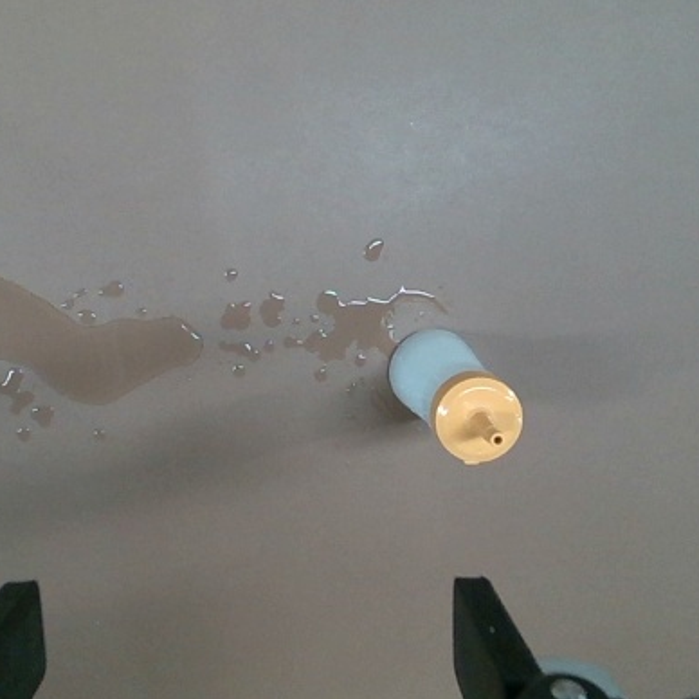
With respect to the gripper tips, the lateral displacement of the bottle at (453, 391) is 0.107 meters right.
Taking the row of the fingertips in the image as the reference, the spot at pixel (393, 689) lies below it.
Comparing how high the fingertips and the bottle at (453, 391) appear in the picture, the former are lower.
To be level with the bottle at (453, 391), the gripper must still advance 0.254 meters.
